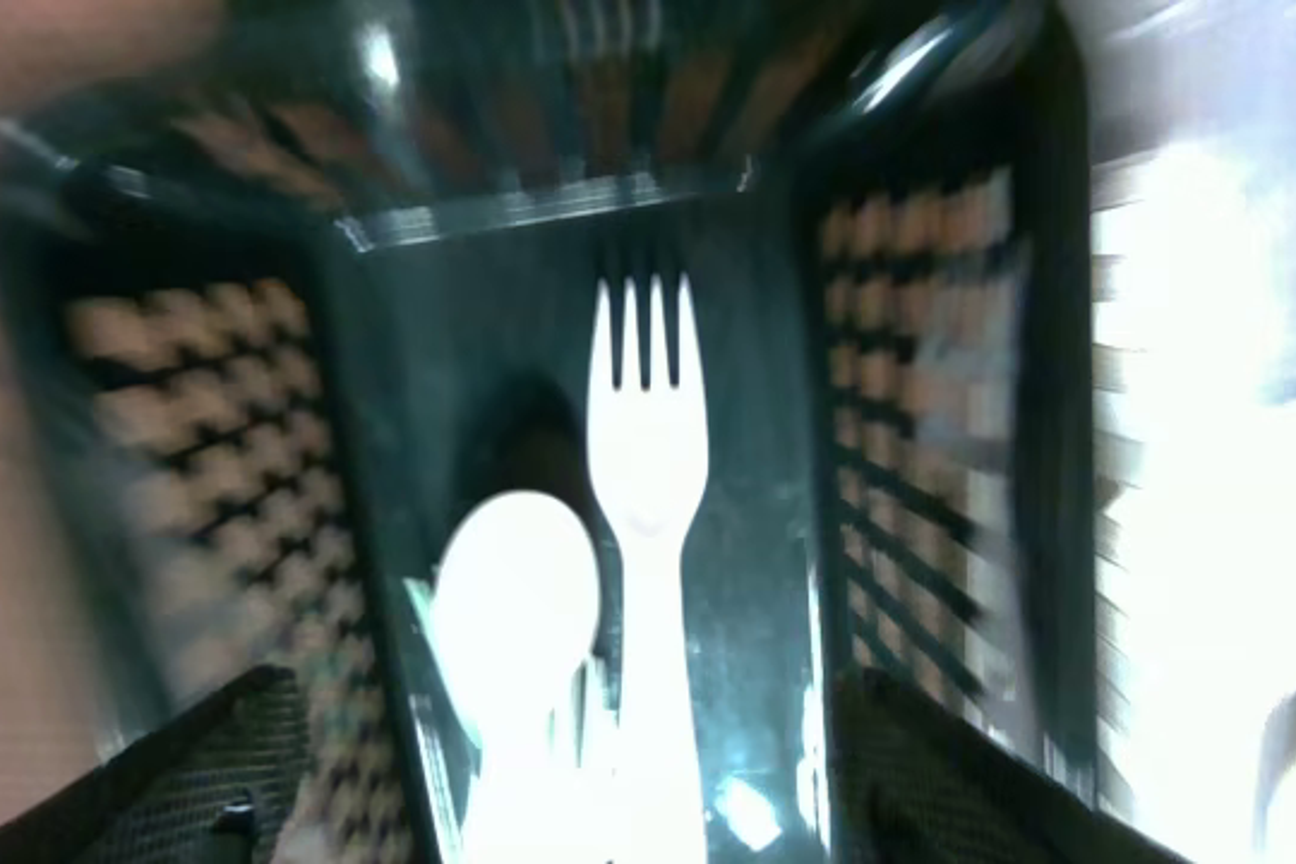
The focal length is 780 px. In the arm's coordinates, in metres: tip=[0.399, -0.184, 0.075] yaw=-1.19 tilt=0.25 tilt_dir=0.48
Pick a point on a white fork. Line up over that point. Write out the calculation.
White fork: pixel (646, 423)
Spot straight below the gripper: (565, 512)
Offset right in the picture: about 0.018 m
Offset up in the picture: about 0.021 m
Picture right, in the arm's axes = (cos(yaw), sin(yaw)) = (cos(-1.19), sin(-1.19)) = (0.372, -0.928)
Picture up, in the arm's axes = (-sin(yaw), cos(yaw)) = (0.928, 0.372)
Move = offset right * picture right + offset up * picture up = 0.018 * (0.372, -0.928) + 0.021 * (0.928, 0.372) = (0.026, -0.009) m
Target = tip + move = (0.399, -0.184) + (0.026, -0.009) = (0.425, -0.193) m
Length of the move = sqrt(0.026^2 + (-0.009)^2) = 0.028 m
Already lined up (within 0.02 m)? 0.028 >= 0.02, so no
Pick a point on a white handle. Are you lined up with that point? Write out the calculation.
White handle: pixel (675, 817)
Spot straight below the gripper: (565, 512)
Offset right in the picture: about 0.028 m
Offset up in the picture: about -0.076 m
Picture right, in the arm's axes = (cos(yaw), sin(yaw)) = (cos(-1.19), sin(-1.19)) = (0.372, -0.928)
Picture up, in the arm's axes = (-sin(yaw), cos(yaw)) = (0.928, 0.372)
Move = offset right * picture right + offset up * picture up = 0.028 * (0.372, -0.928) + (-0.076) * (0.928, 0.372) = (-0.060, -0.054) m
Target = tip + move = (0.399, -0.184) + (-0.060, -0.054) = (0.339, -0.238) m
Length of the move = sqrt((-0.060)^2 + (-0.054)^2) = 0.081 m
Lined up (within 0.02 m)? 0.081 >= 0.02, so no
